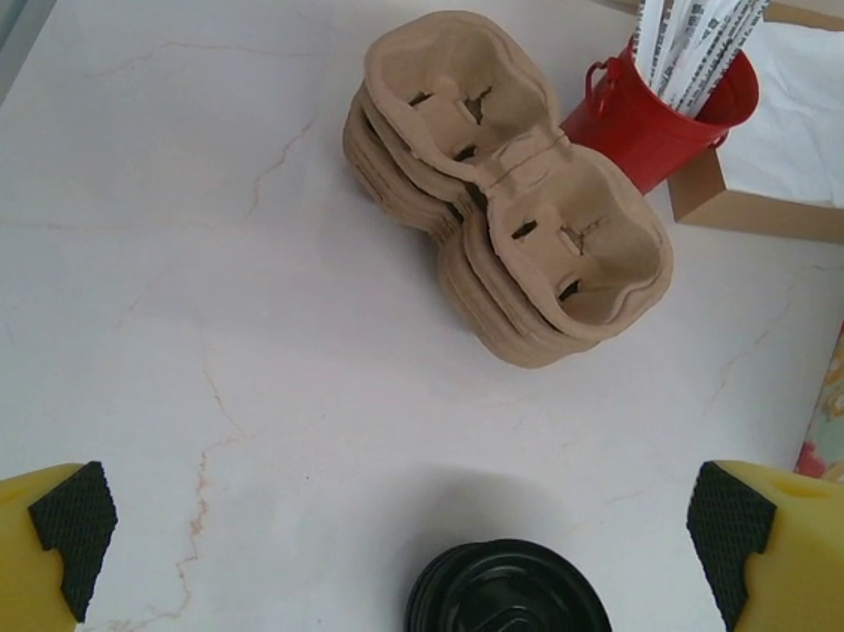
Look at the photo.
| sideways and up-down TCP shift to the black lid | Right 5.9 centimeters, then down 21.0 centimeters |
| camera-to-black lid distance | 30.7 centimeters |
